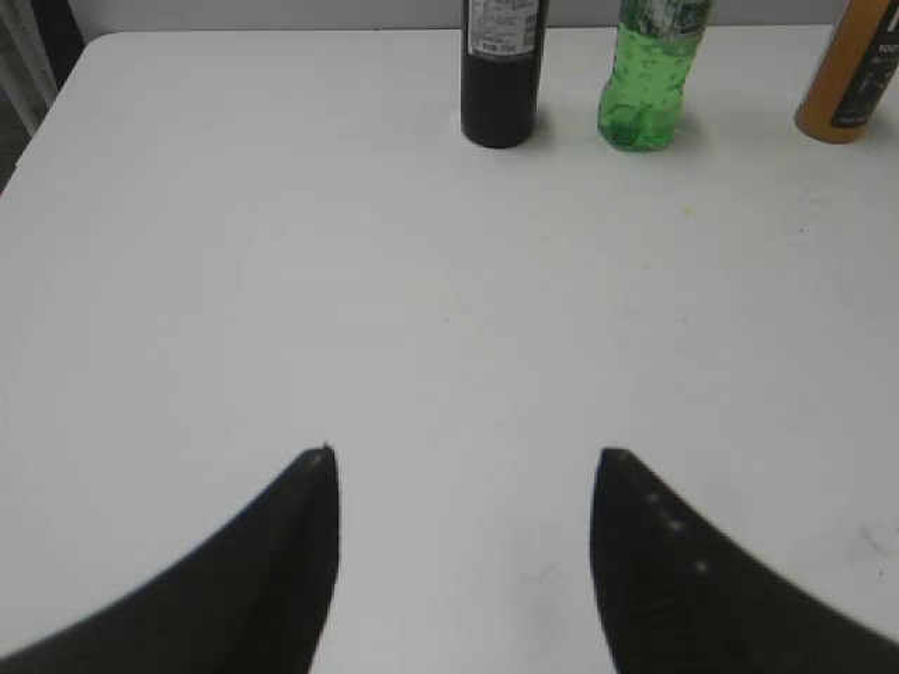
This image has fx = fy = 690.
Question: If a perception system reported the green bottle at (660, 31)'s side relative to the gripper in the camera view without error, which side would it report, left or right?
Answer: right

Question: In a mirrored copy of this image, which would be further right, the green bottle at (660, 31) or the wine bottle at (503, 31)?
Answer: the wine bottle

